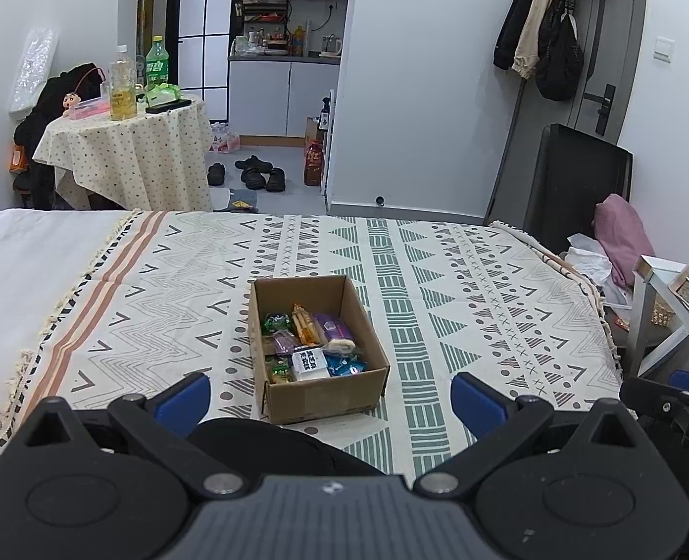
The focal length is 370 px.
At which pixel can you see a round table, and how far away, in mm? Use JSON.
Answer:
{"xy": [132, 155], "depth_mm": 858}

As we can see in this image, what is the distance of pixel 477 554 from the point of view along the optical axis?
0.04 metres

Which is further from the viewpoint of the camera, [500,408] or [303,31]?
[303,31]

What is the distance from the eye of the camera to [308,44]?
106.25 inches

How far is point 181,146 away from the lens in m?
0.97

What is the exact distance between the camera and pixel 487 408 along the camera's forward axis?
0.10 meters

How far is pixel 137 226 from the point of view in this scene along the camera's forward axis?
0.82m

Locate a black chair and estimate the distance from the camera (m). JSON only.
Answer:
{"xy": [578, 180], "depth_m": 0.902}

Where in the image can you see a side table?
(678, 307)

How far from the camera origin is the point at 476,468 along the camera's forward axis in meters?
0.06

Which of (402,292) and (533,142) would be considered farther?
(533,142)

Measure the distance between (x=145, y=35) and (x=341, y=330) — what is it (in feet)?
11.16

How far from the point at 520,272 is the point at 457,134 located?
3.865 ft

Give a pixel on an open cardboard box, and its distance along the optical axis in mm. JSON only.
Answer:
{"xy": [330, 395], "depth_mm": 426}

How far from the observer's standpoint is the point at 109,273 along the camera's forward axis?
662 mm

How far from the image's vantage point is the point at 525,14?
3.892 ft

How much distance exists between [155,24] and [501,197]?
3.17 m

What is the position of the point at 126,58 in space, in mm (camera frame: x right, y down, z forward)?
(-591, -615, 747)

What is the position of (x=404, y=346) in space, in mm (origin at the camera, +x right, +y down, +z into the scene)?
(99, 109, 594)

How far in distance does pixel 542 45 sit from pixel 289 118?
201.5 cm

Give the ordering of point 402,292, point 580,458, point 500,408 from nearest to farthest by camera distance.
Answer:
point 580,458
point 500,408
point 402,292

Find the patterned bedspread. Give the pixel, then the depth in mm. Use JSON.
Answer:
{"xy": [459, 304], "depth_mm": 704}
